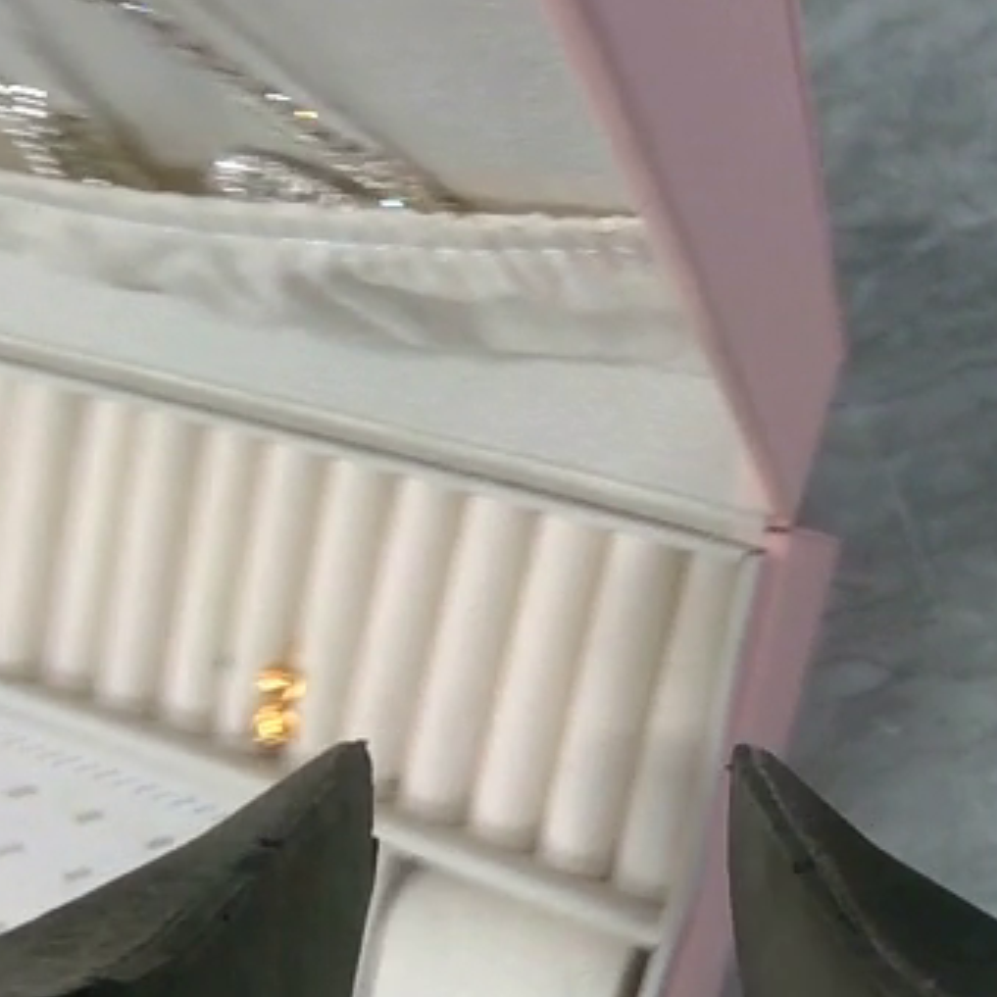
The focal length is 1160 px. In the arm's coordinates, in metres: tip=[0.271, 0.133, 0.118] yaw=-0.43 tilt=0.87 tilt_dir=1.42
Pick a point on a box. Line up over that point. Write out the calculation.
Box: pixel (51, 460)
Where the gripper would land: (638, 732)
Offset right in the picture ≈ -0.116 m
Offset up in the picture ≈ 0.047 m
Picture right, in the arm's axes = (cos(yaw), sin(yaw)) = (cos(-0.43), sin(-0.43)) = (0.909, -0.417)
Picture up, in the arm's axes = (-sin(yaw), cos(yaw)) = (0.417, 0.909)
Move = offset right × picture right + offset up × picture up = -0.116 × (0.909, -0.417) + 0.047 × (0.417, 0.909) = (-0.086, 0.091) m
Target = tip + move = (0.271, 0.133) + (-0.086, 0.091) = (0.185, 0.224) m
Length of the move = √((-0.086)² + 0.091²) = 0.125 m
Already lined up (within 0.02 m)? 0.125 ≥ 0.02, so no
